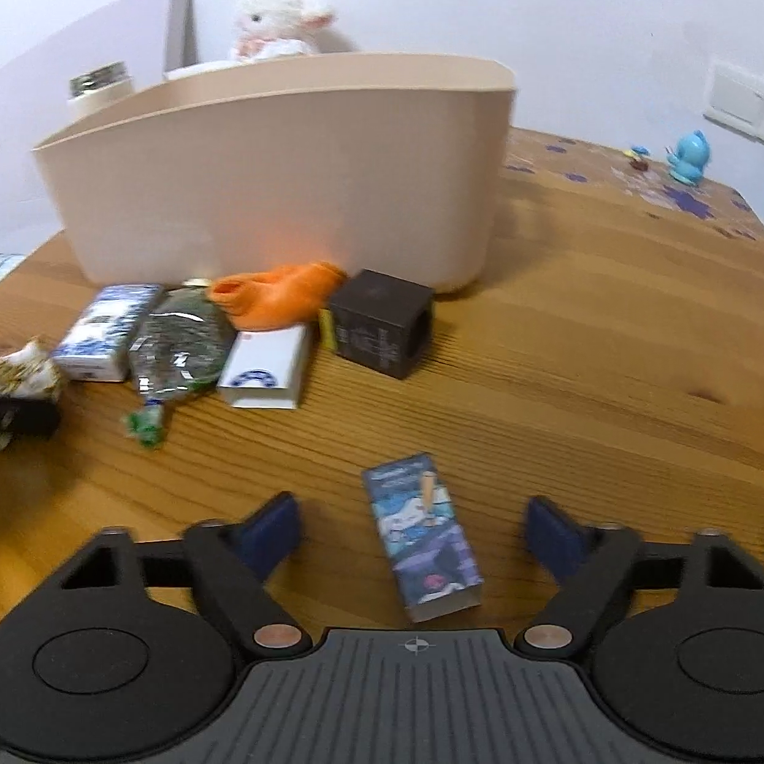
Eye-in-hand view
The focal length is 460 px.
object width the cartoon-printed box located at <427, 546> (cm): 2.3
object width the dark brown box located at <382, 317> (cm): 4.8
farther object (the small blue figurine | the cartoon-printed box located at <427, 546>): small blue figurine
